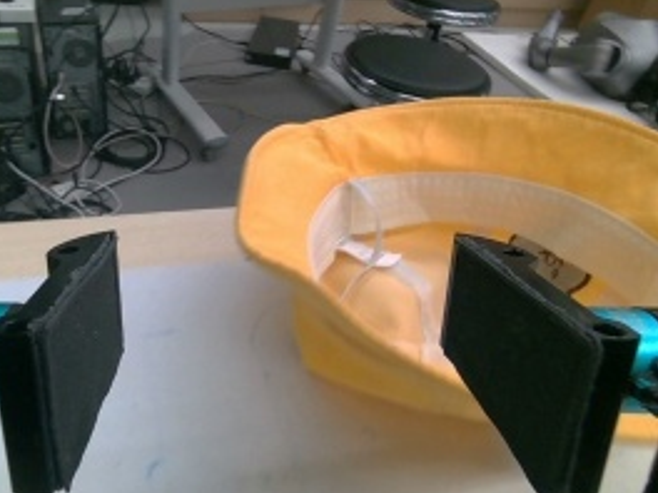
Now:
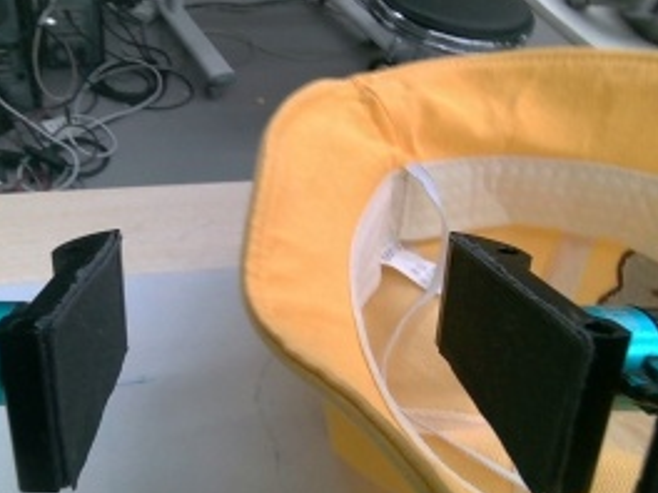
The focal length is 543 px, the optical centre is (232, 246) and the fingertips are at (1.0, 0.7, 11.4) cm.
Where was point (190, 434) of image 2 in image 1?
[203, 366]
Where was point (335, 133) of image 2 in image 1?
[297, 157]
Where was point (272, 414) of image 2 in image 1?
[263, 350]
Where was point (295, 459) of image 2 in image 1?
[280, 377]
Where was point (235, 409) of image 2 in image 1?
[237, 351]
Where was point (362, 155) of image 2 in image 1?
[316, 172]
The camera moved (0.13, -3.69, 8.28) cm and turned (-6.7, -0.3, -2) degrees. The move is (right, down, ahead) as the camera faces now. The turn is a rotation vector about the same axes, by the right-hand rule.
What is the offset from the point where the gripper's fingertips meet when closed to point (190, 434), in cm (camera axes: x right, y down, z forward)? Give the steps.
Match in image 1: (203, 366)
Lens distortion: small
With the camera's turn undone = (203, 366) rotated by (6.7, 0.3, 2) degrees = (203, 300)
Shift in y = 300 - 434 = -134 px
Pixels from centre = 300 - 246 = 54 px
Depth = (focal length * move down - pixels from centre * move ahead) / shift = (543 * (-3.69) - 54 * 8.28) / (-134) = (-2003.67 - 447.12) / (-134) = -2450.79 / (-134) = 18.3 cm
Right of the camera = (x - centre x) * depth / focal length = (190 - 232) * 18.3 / 543 = -1.4 cm
Down from the camera = (y - centre y) * depth / focal length = (434 - 246) * 18.3 / 543 = 6.3 cm
From the fingertips = (right, down, depth) - fingertips = (-1.4, 6.3, 18.3) - (1.0, 0.7, 11.4) = (-2.4, 5.6, 6.9) cm
Would the fingertips close on that exact spot? no
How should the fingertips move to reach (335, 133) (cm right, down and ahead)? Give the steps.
Match in image 1: (297, 157)
Lens distortion: small
With the camera's turn undone = (297, 157) rotated by (6.7, 0.3, 2) degrees = (306, 93)
Shift in y = 93 - 133 = -40 px
Pixels from centre = 93 - 246 = -153 px
Depth = (focal length * move down - pixels from centre * move ahead) / shift = (543 * (-3.69) - (-153) * 8.28) / (-40) = (-2003.67 - (-1266.84)) / (-40) = -736.83 / (-40) = 18.4 cm
Right of the camera = (x - centre x) * depth / focal length = (335 - 232) * 18.4 / 543 = 3.5 cm
Down from the camera = (y - centre y) * depth / focal length = (133 - 246) * 18.4 / 543 = -3.8 cm
From the fingertips = (right, down, depth) - fingertips = (3.5, -3.8, 18.4) - (1.0, 0.7, 11.4) = (2.5, -4.5, 7.0) cm
Would the fingertips close on that exact spot? no
